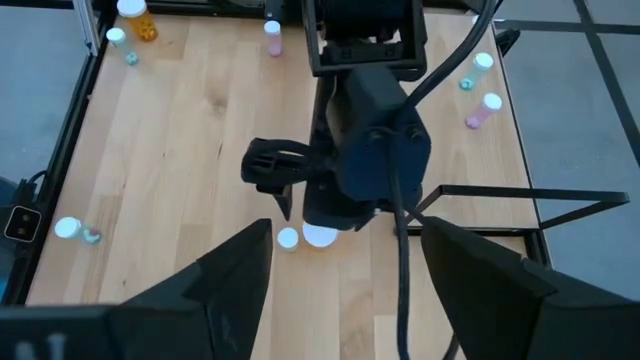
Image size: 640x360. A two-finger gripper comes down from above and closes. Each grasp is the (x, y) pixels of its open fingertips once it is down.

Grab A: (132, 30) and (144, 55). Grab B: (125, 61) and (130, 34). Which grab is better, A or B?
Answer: B

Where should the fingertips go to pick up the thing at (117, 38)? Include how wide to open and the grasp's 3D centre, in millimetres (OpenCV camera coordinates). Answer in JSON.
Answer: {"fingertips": [[111, 53], [136, 41]], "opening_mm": 45, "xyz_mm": [-339, -224, 556]}

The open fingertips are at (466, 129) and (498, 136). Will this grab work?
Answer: No

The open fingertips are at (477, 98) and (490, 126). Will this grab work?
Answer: Yes

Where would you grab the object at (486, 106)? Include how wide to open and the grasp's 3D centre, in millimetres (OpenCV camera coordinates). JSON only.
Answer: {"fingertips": [[469, 102], [495, 122]], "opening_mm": 48, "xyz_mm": [246, -96, 484]}

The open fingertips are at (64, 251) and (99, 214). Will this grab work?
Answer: Yes

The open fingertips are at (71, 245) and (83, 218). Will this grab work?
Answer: Yes

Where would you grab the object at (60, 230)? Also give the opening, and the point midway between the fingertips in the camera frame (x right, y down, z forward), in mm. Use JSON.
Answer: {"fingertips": [[71, 248], [89, 216]], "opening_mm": 47, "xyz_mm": [-324, 76, 435]}

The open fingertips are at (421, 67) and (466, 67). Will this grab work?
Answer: No

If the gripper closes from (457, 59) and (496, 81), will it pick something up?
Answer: Yes

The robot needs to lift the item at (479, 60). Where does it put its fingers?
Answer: [[461, 65], [487, 81]]

